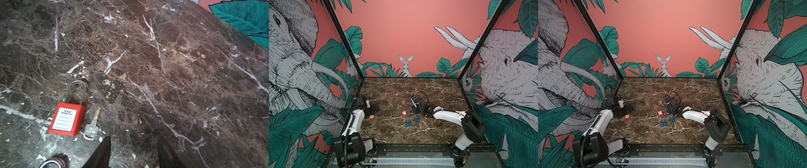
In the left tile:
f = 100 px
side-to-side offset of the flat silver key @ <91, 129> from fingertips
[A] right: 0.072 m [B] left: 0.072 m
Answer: B
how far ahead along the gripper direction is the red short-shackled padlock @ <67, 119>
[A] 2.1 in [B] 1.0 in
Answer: A
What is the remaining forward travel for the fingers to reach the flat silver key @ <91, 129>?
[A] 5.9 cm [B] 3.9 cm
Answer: A
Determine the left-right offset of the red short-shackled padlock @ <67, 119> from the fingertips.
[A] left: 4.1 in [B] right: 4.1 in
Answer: A
